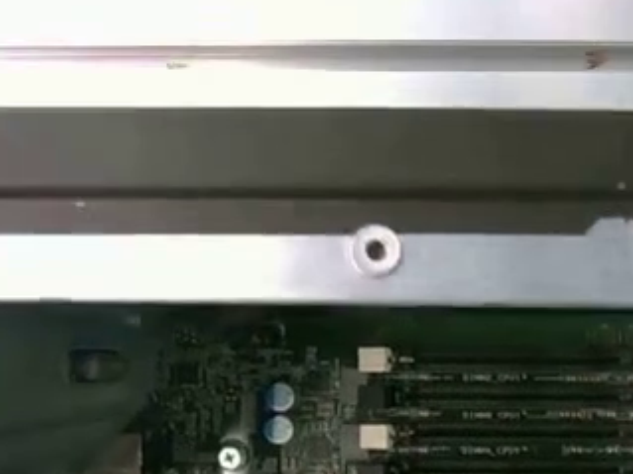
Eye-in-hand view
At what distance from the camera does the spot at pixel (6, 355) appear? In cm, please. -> I'd estimate 11.8 centimetres.
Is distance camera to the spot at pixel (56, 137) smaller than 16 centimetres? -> yes
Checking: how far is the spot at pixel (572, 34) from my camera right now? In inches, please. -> The camera is 10.1 inches from the spot at pixel (572, 34).
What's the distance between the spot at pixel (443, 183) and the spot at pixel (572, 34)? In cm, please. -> Roughly 20.3 centimetres.
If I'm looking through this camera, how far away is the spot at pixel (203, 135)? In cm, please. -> That's 7.9 centimetres.
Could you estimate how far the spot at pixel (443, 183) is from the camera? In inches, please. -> It's 2.9 inches away.
